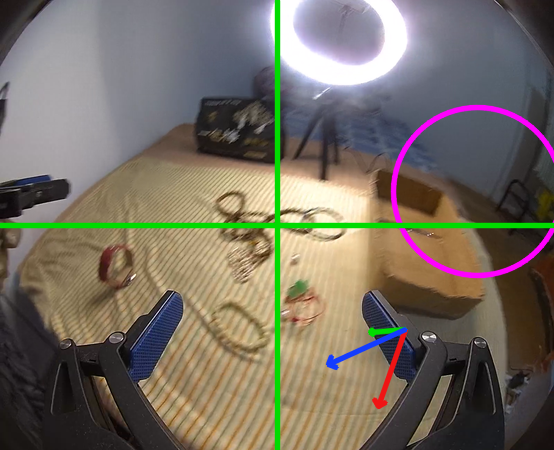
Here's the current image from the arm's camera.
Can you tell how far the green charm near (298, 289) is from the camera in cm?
24.8 cm from the camera.

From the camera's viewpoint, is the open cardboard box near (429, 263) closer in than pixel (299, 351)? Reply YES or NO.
NO

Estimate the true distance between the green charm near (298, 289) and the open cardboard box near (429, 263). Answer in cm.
I get 22.0 cm.

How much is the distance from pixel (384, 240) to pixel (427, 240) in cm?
Around 9.6 cm, point to point.

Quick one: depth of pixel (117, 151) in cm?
Pixel (117, 151) sits about 47.4 cm away.

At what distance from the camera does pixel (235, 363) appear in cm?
It's roughly 18.2 cm from the lens.

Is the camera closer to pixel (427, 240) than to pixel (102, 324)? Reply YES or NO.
NO

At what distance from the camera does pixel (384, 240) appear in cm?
It's about 30.5 cm away.

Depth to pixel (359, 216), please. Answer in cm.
Its depth is about 35.0 cm.

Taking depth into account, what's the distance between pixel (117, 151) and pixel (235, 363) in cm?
Estimated: 62.9 cm.

